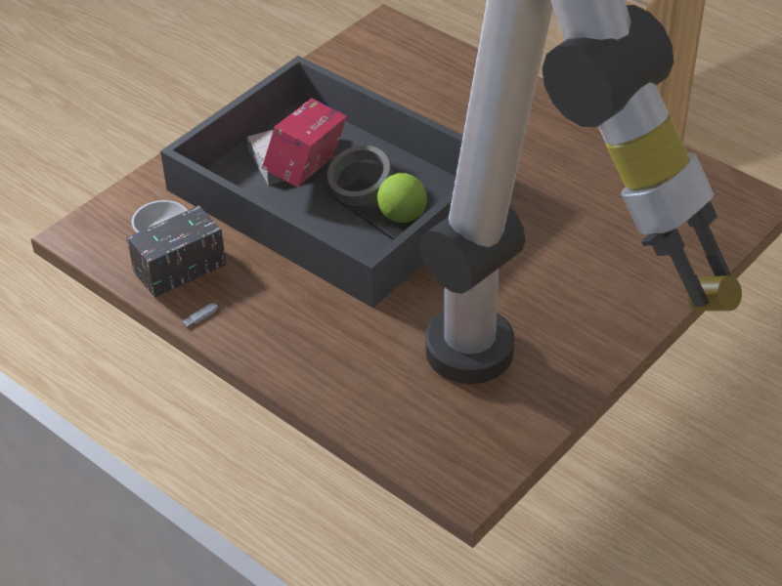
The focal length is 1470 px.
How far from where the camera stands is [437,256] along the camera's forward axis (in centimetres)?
178.2

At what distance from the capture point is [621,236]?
6.872ft

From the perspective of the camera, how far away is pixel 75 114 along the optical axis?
3676 millimetres

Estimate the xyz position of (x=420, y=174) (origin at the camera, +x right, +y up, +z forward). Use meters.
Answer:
(0.045, 0.178, 2.197)

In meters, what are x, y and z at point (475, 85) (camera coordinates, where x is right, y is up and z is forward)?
(0.091, 0.224, 1.585)

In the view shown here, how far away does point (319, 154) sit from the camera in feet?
6.987

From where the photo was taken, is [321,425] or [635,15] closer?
[635,15]

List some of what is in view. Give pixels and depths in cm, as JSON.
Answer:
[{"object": "USB stick", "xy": [200, 314], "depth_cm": 198.8}]

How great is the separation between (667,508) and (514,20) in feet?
4.961

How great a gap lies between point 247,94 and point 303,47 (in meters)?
1.674

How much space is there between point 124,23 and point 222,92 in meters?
0.426

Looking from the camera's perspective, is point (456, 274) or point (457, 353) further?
point (457, 353)

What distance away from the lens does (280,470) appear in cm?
285.8

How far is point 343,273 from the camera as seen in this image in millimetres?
2001

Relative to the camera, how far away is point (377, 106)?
2.218 m

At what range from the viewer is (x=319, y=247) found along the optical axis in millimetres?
2003

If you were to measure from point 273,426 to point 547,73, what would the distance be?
161.8cm

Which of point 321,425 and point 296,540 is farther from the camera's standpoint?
point 296,540
